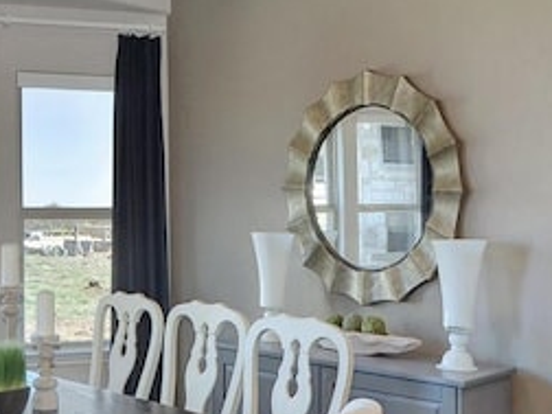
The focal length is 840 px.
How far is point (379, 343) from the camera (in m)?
3.609
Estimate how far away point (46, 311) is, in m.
2.697
